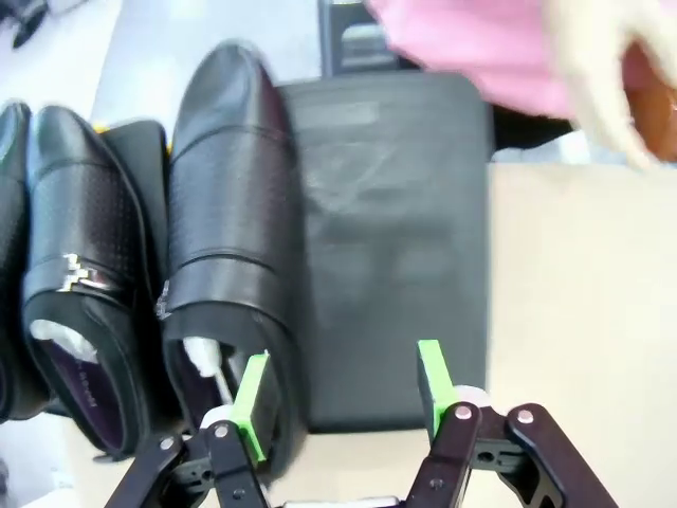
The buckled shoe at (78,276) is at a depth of 19 centimeters.
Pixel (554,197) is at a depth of 33 centimeters.
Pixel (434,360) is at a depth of 11 centimeters.
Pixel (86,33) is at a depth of 156 centimeters.
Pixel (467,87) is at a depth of 23 centimeters.
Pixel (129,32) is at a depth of 153 centimeters.
